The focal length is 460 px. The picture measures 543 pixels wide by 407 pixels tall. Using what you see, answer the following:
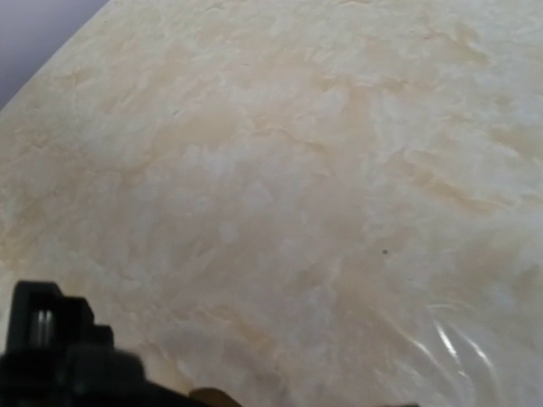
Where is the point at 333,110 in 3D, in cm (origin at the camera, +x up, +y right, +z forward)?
(6.7, 4.5, 32.7)

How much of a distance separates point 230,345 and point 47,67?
1.462ft

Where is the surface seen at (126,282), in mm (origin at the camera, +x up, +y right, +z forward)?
(-56, -104, 318)

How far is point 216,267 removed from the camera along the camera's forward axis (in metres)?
0.297

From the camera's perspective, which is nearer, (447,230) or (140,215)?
(447,230)

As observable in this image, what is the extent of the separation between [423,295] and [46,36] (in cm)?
57.4

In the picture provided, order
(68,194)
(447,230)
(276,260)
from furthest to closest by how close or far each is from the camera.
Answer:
(68,194) → (276,260) → (447,230)

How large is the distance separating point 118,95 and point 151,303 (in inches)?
9.02

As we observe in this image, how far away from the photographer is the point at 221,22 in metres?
0.432

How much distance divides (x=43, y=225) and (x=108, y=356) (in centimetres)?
35.9

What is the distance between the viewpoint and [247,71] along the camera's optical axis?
1.251 feet

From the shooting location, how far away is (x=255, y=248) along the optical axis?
0.294 meters

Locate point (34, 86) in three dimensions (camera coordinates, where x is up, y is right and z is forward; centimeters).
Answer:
(14.2, -28.8, 51.4)

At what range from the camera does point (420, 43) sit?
32.9 cm

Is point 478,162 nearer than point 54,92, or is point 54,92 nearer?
point 478,162

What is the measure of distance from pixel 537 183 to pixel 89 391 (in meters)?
0.261

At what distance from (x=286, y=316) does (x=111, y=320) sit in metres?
0.129

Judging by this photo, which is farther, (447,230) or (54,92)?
(54,92)

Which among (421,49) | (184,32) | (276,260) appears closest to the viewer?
(276,260)

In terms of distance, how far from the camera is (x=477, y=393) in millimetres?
206

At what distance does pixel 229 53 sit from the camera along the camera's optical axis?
1.319 feet

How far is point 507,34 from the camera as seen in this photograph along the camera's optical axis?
305 mm

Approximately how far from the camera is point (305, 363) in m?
0.246
